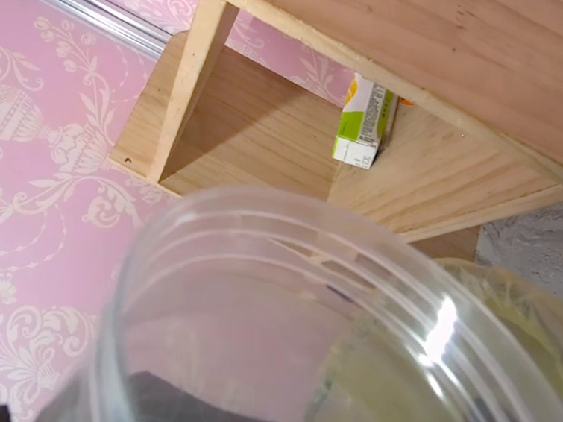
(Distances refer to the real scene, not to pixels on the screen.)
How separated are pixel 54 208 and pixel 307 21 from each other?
588mm

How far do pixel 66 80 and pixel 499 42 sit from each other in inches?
26.26

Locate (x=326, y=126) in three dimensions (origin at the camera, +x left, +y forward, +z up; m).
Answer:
(-0.057, 0.675, 0.109)

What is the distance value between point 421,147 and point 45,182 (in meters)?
0.534

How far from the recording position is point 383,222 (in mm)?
481

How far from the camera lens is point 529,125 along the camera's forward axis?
270mm

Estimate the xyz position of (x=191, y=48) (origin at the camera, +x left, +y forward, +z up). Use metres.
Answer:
(0.056, 0.293, 0.093)

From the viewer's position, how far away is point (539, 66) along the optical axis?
0.281 meters

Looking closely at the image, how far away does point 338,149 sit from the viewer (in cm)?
54.4

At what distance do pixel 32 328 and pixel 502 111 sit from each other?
2.085 feet

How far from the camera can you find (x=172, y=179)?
59.3 cm

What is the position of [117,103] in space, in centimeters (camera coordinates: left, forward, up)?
(26.5, 77.0, 16.3)

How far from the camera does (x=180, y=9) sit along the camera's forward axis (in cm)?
72.7

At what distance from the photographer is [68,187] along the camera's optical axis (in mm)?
720

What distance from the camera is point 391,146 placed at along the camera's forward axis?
1.730 feet

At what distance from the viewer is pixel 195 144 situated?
610mm
